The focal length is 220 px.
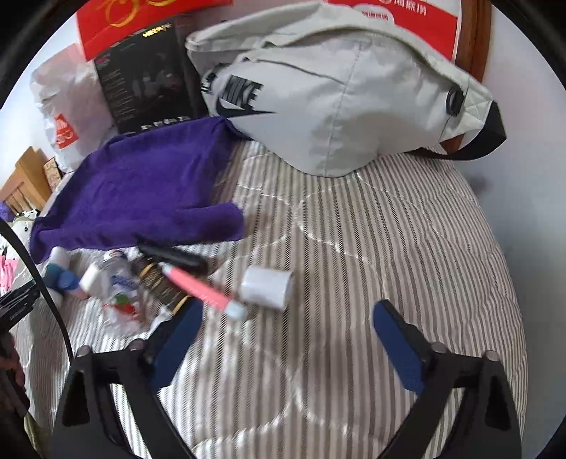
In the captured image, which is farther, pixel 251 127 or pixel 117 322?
pixel 251 127

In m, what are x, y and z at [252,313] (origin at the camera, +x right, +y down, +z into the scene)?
(-0.027, 0.057, 0.159)

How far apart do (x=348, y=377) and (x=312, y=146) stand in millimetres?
212

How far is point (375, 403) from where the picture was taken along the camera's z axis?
0.376 ft

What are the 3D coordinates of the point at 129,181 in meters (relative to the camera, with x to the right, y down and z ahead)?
(-0.241, -0.089, 0.258)

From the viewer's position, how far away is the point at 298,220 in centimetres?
21.0

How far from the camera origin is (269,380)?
0.130m

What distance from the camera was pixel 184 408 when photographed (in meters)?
0.112

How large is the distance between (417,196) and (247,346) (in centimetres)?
24.4

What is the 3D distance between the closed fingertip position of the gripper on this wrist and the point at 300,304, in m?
0.037

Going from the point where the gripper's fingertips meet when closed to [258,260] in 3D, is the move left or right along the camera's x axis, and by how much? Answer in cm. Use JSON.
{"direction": "left", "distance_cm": 2.6}

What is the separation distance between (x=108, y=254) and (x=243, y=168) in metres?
0.188

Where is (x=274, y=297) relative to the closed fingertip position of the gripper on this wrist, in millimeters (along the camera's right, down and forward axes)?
(-10, 2, 12)

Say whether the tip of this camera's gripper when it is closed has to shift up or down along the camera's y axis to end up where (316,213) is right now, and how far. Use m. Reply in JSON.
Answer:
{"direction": "up", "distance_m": 0.062}

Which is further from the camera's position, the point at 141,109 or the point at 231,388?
the point at 141,109

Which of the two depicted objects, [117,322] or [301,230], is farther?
[301,230]

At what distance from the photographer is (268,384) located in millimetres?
128

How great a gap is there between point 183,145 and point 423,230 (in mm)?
347

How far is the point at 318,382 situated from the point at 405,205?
0.201 m

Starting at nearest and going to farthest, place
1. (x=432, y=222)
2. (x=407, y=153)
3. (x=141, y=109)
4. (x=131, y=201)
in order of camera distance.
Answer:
(x=432, y=222) < (x=131, y=201) < (x=407, y=153) < (x=141, y=109)

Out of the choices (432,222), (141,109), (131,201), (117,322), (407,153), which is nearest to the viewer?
(117,322)

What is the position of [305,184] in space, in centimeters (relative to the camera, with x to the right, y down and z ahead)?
(2.0, -6.2, 23.9)

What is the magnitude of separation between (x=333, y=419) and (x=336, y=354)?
0.051 meters

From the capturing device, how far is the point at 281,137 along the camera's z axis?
22.8 cm

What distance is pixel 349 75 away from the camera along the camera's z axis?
0.137m

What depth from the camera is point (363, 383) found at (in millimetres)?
125

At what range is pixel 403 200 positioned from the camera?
22.7 centimetres
